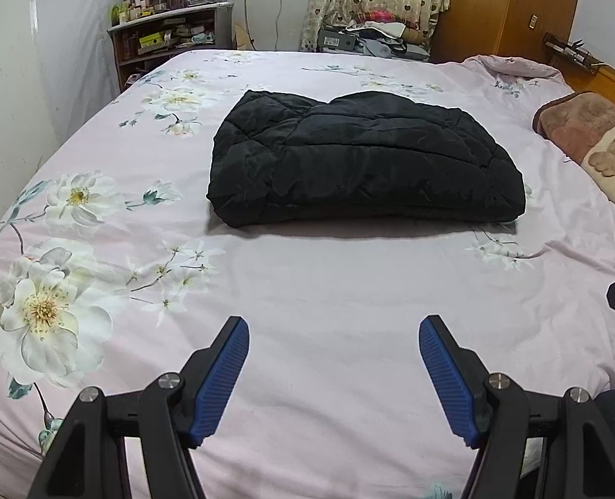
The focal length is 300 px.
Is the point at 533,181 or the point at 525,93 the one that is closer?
the point at 533,181

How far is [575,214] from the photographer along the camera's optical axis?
45.3 centimetres

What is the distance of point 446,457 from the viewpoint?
0.21 metres

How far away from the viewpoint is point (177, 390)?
71 mm

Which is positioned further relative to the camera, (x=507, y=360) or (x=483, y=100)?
(x=483, y=100)

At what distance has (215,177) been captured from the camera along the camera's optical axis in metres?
0.36

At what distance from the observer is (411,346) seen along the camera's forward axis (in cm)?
28.7

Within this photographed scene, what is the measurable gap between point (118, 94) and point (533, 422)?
2113 mm

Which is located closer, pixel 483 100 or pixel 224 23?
pixel 483 100

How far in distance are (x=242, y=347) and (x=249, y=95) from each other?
475 millimetres

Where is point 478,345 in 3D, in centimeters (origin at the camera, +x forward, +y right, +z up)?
(28.5, 18.9, -11.0)

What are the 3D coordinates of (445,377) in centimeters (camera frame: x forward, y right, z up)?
(8.0, 4.2, -4.0)

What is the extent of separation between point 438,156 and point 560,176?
495 millimetres

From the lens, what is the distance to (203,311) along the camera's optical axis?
0.988ft

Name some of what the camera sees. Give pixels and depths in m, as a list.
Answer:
- pink floral bed (337,286): 0.334 m
- cluttered shelf (166,38): 1.323 m
- black quilted jacket (361,160): 0.355 m

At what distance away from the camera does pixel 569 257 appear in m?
0.38

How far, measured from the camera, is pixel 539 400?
0.06 m

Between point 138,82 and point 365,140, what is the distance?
2.573 ft
